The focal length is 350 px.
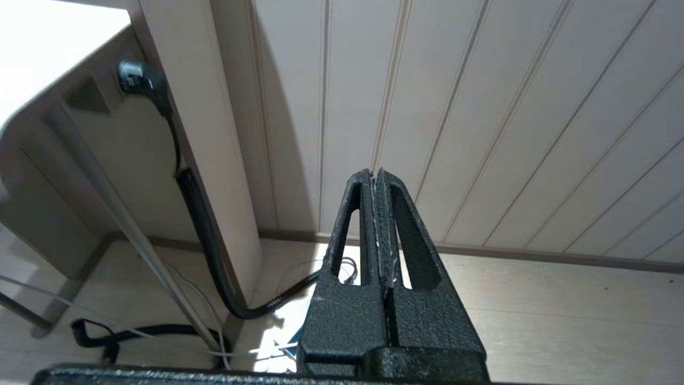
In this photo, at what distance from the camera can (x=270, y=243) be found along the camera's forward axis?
3.371 feet

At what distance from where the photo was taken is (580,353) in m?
0.877

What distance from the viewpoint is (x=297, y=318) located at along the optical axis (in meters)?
0.883

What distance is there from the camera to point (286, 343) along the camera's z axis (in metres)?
0.818

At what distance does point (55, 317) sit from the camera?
0.852 m

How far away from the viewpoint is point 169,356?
2.653 ft

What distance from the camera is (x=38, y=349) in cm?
80.9
